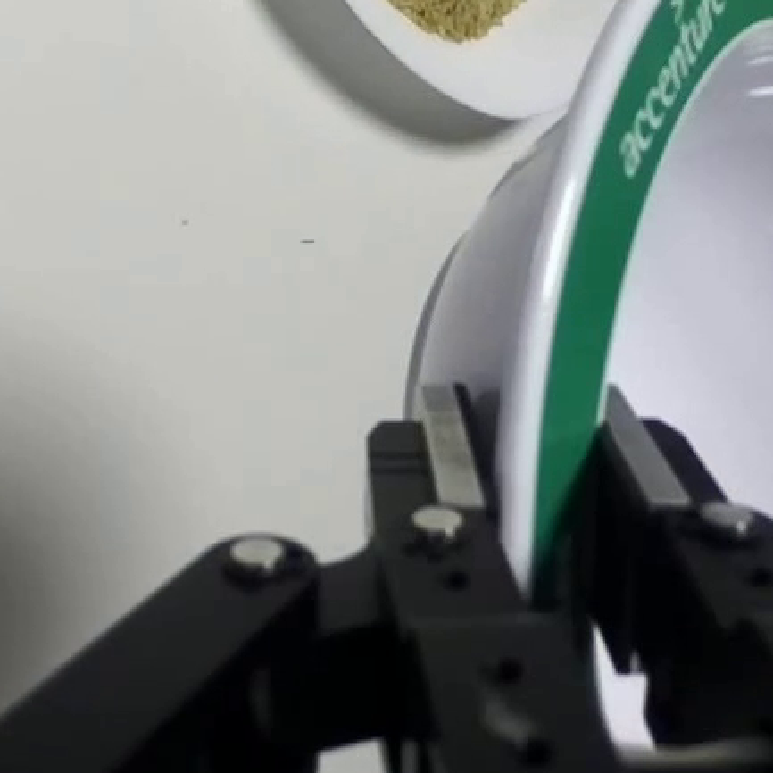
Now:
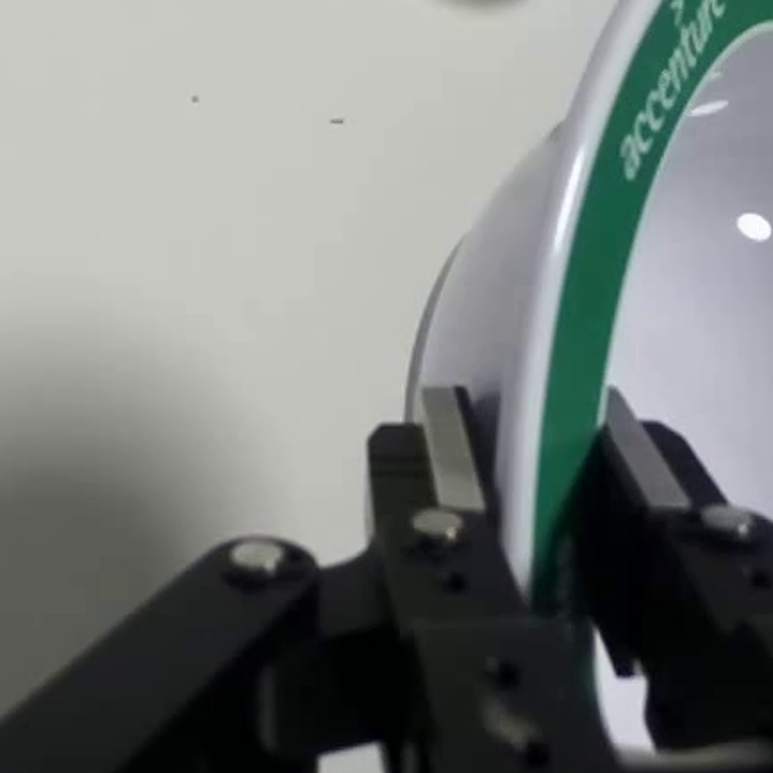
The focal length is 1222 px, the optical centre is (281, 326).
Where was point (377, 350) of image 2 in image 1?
[332, 423]
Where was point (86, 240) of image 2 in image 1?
[87, 324]
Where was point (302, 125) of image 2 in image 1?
[277, 245]
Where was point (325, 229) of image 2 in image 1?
[291, 325]
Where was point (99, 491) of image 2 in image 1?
[82, 509]
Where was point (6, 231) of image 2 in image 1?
[25, 314]
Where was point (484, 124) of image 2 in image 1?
[447, 247]
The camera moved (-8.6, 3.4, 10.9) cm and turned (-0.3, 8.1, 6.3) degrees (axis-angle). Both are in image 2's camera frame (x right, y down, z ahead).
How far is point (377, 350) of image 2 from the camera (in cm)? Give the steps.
Same point in image 1: (332, 423)
Lens distortion: small
Without the rotation = (332, 423) rotated by (0.3, -8.1, -6.3) degrees = (169, 420)
Parallax in x = 169 - 377 = -208 px
Pixels from centre = 169 - 281 = -112 px
Depth = (focal length · move right - pixels from centre · move ahead) / parallax = (1222 · (-8.6) - (-112) · 10.9) / (-208) = (-10509.2 - (-1220.8)) / (-208) = -9288.4 / (-208) = 44.7 cm
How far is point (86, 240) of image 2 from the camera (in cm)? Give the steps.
Same point in image 1: (87, 324)
Lens distortion: small
Without the rotation = (87, 324) rotated by (0.3, -8.1, -6.3) degrees = (-94, 349)
Parallax in x = -94 - 86 = -180 px
Pixels from centre = -94 - 281 = -375 px
Depth = (focal length · move right - pixels from centre · move ahead) / parallax = (1222 · (-8.6) - (-375) · 10.9) / (-180) = (-10509.2 - (-4087.5)) / (-180) = -6421.7 / (-180) = 35.7 cm
